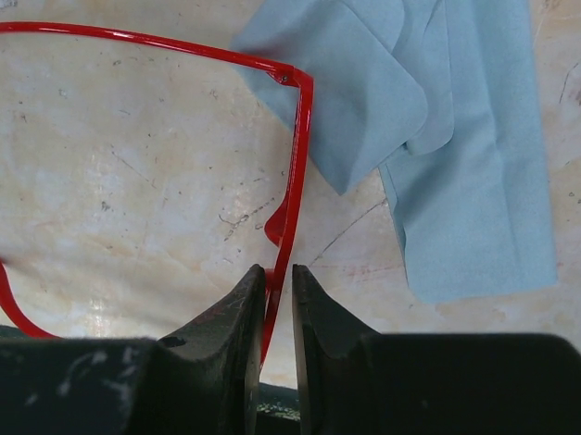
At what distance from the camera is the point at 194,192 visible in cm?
16.7

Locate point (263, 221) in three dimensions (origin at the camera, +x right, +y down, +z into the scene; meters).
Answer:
(-0.013, 0.002, 0.171)

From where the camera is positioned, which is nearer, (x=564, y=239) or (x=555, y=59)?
(x=555, y=59)

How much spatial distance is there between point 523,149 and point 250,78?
0.373 feet

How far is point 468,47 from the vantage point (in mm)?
138

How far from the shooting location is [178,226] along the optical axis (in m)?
0.174

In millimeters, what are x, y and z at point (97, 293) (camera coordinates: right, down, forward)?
(-102, 40, 189)

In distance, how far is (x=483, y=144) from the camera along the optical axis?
149 millimetres

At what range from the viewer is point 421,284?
0.176 m

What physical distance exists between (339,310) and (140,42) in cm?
13.1

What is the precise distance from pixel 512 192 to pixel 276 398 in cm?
16.9

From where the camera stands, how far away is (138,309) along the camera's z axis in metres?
0.191

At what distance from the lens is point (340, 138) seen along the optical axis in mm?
141

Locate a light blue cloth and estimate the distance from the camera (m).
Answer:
(456, 135), 0.148 m

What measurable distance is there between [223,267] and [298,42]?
0.108m

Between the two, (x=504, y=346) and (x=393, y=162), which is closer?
(x=504, y=346)

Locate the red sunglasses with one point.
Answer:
(299, 135)

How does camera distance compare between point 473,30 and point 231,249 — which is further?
point 231,249

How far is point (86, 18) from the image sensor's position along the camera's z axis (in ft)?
0.474
